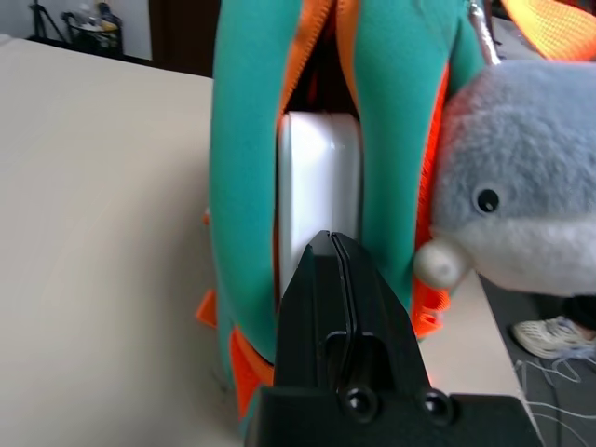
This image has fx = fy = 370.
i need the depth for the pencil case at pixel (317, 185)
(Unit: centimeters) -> 13.0 cm
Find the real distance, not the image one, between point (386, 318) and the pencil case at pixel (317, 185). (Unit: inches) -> 2.3 in
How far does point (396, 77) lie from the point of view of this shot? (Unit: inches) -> 4.5 in
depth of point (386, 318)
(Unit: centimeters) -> 8.8 cm
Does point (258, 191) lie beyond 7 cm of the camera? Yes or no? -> yes
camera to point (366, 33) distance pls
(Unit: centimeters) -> 11.2 cm
